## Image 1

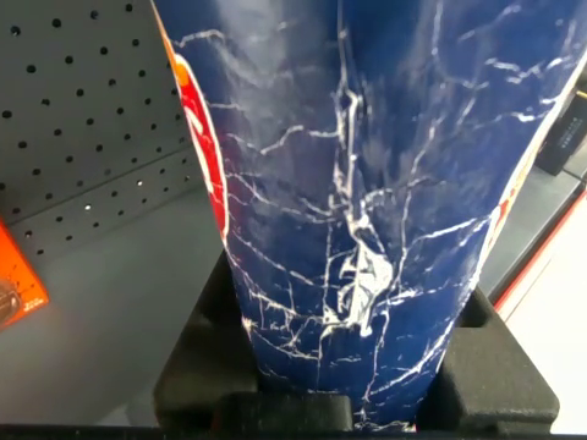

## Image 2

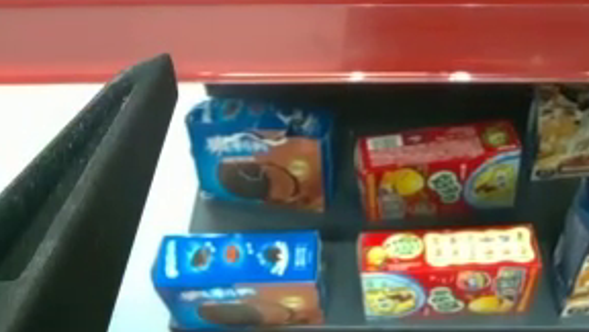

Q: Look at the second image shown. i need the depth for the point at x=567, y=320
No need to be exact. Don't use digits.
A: five hundred seventy-three millimetres
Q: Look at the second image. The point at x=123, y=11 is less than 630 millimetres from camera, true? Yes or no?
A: yes
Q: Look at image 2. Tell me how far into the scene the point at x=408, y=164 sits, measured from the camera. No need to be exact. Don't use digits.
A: five hundred seventy-five millimetres
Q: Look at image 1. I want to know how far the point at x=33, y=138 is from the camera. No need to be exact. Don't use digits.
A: two hundred eighty-one millimetres
